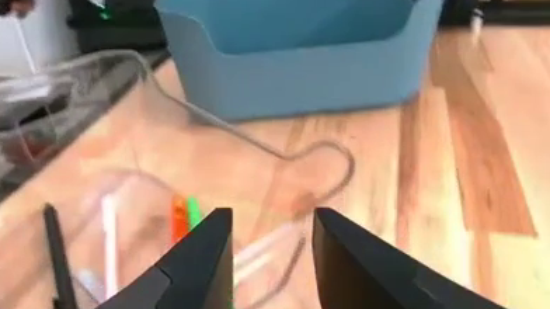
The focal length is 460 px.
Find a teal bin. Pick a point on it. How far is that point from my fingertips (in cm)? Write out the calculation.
Where the fingertips would meet: at (279, 226), depth ≈ 10.9 cm
Teal bin: at (300, 35), depth ≈ 56.9 cm
Forward = object depth - fingertip depth = 56.9 - 10.9 = 46.0 cm
Right of the fingertips ≈ 7.2 cm
Down from the fingertips ≈ -15.9 cm
Straight-line distance = √(forward² + right² + down²) = √(46.0² + 7.2² + (-15.9)²) = 49.2 cm
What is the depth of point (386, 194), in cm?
34.7
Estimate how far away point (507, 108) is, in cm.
44.3
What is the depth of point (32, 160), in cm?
43.8
